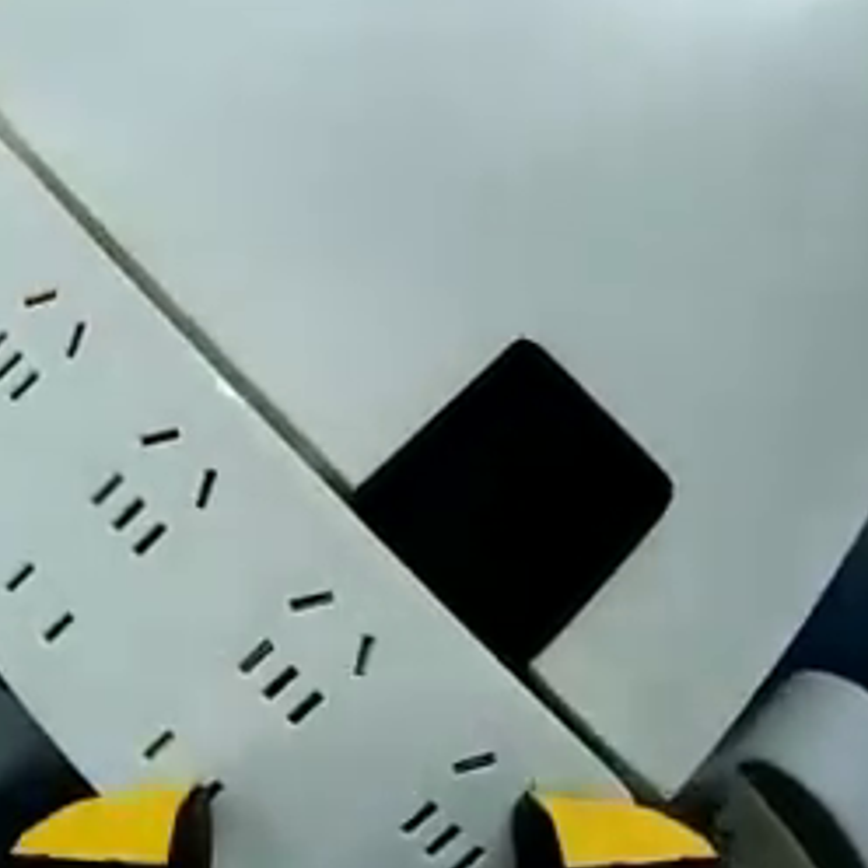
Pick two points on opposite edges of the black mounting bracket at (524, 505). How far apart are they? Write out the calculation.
Real size ≈ 4.9 cm
Edge pixels: (435, 416), (601, 582)
Size in the image = √((601 - 435)² + (582 - 416)²) = 235 px
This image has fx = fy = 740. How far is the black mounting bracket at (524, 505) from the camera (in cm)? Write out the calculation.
Distance from the camera = focal length · real size / size in the image = 740 · 4.9 / 235 = 15.4 cm
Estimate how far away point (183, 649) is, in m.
0.128
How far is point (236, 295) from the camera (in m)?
0.159
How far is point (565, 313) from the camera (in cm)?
16.3
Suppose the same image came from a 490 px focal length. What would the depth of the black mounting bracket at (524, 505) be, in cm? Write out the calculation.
Distance from the camera = focal length · real size / size in the image = 490 · 4.9 / 235 = 10.2 cm
